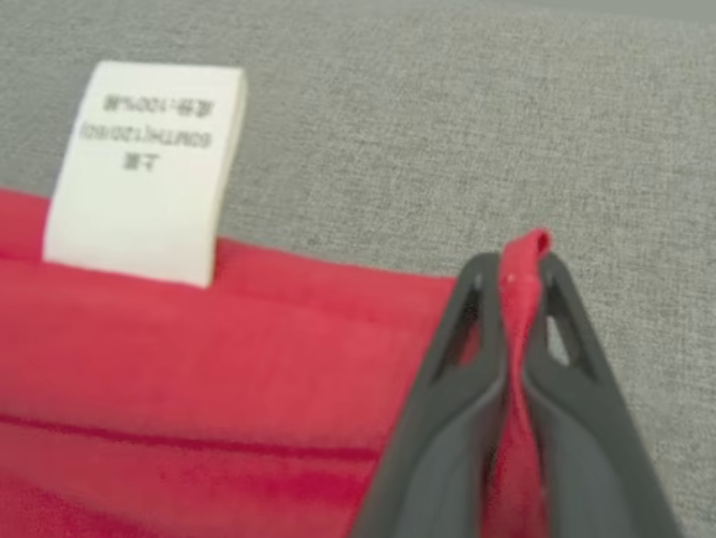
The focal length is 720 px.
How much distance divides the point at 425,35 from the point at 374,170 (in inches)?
3.02

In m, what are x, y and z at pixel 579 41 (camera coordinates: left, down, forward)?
(-0.083, -0.085, 0.258)

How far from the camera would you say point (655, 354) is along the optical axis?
172 millimetres

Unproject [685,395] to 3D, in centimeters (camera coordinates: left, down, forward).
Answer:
(-7.8, 3.1, 16.5)

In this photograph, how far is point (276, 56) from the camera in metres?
0.263

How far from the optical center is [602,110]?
0.228 m

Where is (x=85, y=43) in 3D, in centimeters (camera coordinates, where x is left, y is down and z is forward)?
(9.8, -8.3, 27.9)

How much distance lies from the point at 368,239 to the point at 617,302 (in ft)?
0.230

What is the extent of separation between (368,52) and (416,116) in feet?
0.142

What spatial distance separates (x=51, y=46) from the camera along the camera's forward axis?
0.279 m

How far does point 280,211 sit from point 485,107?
76 mm

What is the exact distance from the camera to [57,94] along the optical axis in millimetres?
259

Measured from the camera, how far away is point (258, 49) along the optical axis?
0.268 metres

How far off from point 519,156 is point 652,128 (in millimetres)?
46

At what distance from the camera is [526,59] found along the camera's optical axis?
0.251 metres

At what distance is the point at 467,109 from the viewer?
0.234 meters

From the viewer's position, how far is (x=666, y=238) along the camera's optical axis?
19.1 centimetres
